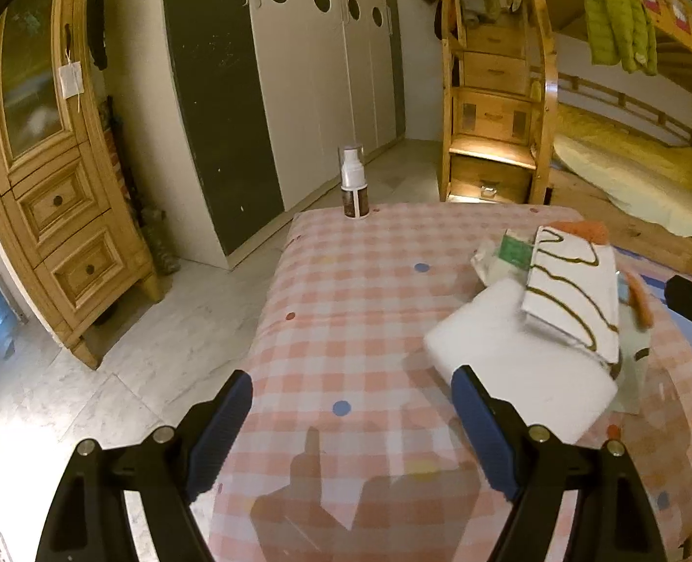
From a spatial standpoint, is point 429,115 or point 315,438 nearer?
point 315,438

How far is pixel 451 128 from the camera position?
115.2cm

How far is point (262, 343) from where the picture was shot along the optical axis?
0.802ft

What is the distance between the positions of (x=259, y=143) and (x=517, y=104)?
1.27m

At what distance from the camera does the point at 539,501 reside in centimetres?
4.2

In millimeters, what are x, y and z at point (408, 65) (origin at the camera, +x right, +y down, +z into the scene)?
(529, -1908, 2097)

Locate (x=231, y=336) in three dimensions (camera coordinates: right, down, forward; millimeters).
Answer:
(-338, 161, 831)

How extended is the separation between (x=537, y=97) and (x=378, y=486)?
214.8cm

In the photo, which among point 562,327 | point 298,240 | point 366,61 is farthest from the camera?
point 366,61

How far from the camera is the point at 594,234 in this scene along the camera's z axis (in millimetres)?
211

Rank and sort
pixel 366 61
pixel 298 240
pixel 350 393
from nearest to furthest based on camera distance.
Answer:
pixel 350 393 < pixel 298 240 < pixel 366 61

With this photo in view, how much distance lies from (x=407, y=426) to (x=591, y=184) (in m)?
1.35

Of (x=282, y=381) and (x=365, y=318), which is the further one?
(x=365, y=318)

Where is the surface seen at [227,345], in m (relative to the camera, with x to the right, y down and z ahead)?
(-0.342, 0.182, 0.807)

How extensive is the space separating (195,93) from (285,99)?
46.2cm

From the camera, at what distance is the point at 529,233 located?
1.069 ft

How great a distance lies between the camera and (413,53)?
201.2 cm

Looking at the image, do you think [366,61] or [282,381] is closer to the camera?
[282,381]

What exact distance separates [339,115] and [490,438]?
1.72 metres

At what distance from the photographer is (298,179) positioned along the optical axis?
1.34 metres

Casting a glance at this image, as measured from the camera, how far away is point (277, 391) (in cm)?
19.7

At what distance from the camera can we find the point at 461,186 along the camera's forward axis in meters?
1.39

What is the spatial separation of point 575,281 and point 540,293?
0.106ft
